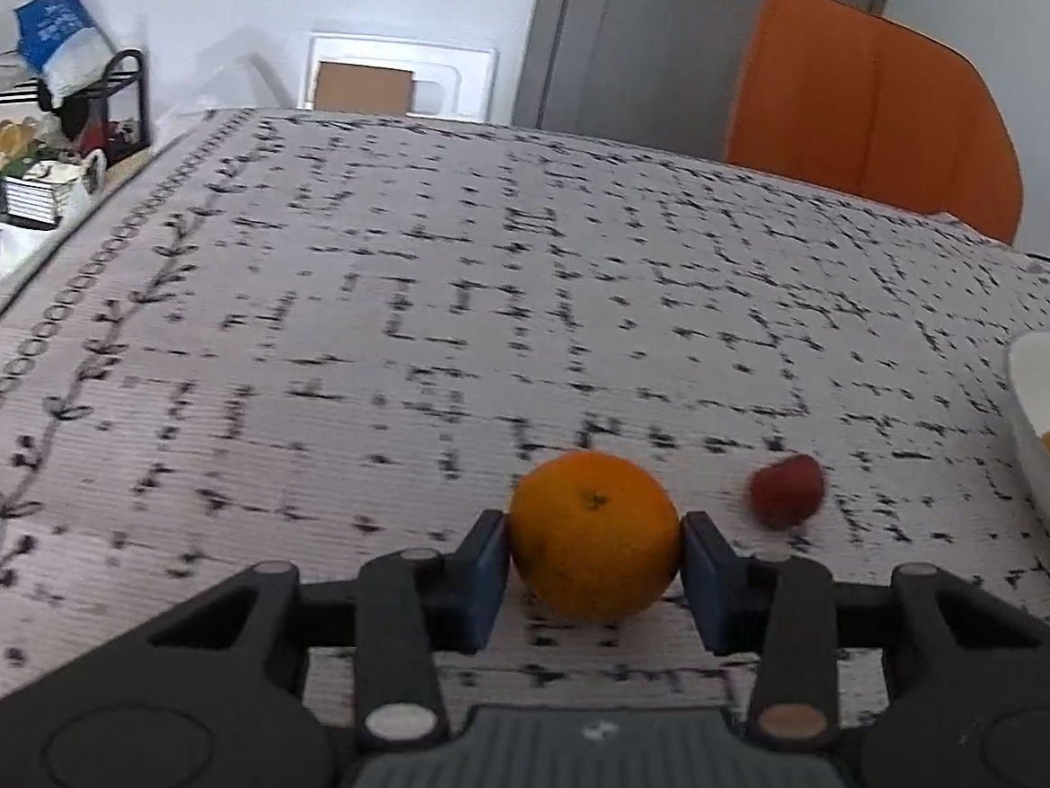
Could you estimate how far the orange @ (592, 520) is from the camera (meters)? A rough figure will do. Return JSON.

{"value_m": 0.13}

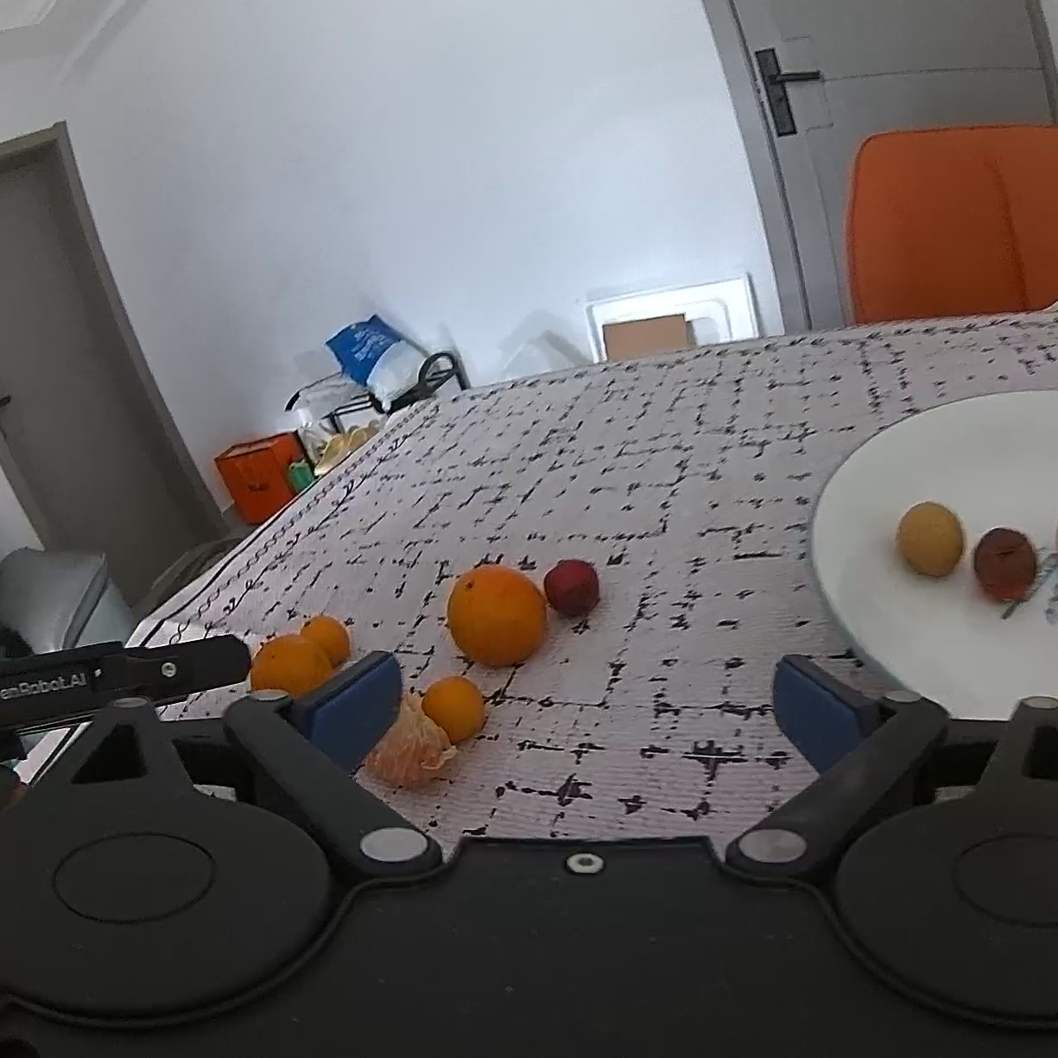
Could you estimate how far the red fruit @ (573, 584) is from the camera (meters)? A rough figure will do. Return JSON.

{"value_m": 0.26}

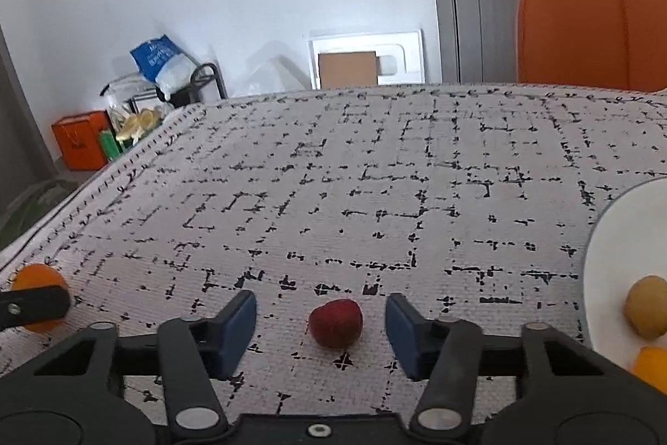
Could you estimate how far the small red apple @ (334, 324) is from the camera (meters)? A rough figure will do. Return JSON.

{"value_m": 0.17}

